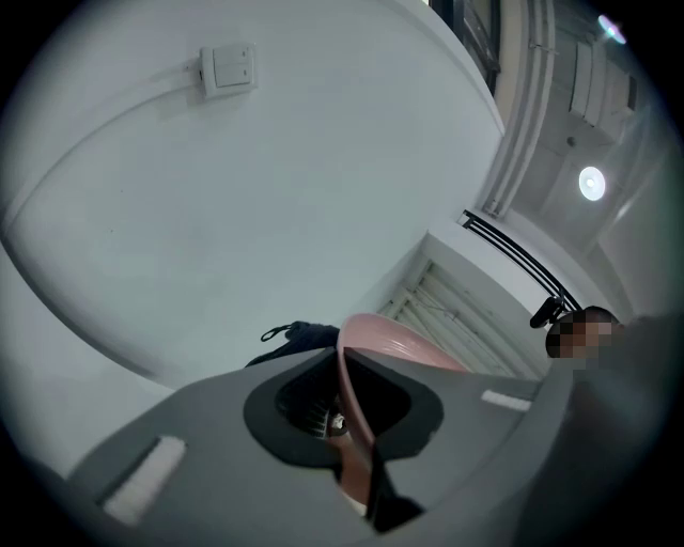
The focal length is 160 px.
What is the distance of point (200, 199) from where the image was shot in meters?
0.229

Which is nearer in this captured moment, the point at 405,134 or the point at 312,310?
the point at 405,134

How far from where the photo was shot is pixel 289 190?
34.2cm

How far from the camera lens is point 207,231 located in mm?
272

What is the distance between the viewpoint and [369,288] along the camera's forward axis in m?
1.057

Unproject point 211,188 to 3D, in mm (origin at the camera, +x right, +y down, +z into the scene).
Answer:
(-241, -153, 233)

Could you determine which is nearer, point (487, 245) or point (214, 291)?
point (214, 291)

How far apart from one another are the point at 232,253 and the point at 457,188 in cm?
161.7

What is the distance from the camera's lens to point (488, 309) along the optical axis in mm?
1193

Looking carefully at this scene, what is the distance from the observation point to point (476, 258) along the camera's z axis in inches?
39.69

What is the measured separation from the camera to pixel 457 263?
3.528 ft

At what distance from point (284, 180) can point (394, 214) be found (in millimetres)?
539

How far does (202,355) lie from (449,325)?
7.079ft

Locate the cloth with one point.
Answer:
(297, 341)

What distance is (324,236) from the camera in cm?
50.7

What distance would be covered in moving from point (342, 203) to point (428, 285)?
1.618 meters

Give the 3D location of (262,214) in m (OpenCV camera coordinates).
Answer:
(-0.178, -0.128, 0.335)
